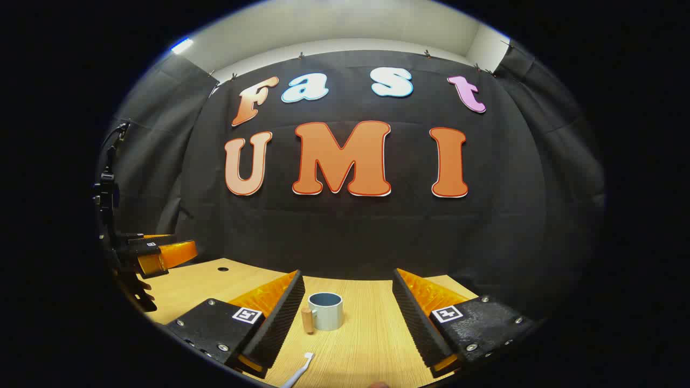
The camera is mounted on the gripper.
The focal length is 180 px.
Estimate the distance from the camera to the spot at (442, 241).
Answer:
About 23.5 in
Estimate the distance from the camera to the spot at (325, 271).
Answer:
About 26.7 in
Estimate the distance from the camera to the grey-blue cup at (326, 312).
Answer:
About 11.2 in
Estimate the distance from the camera to the spot at (333, 271).
Answer:
About 26.5 in
Estimate the distance from the camera to the spot at (274, 276).
Answer:
About 25.3 in
Estimate the distance from the camera to the spot at (275, 102).
Answer:
About 27.2 in
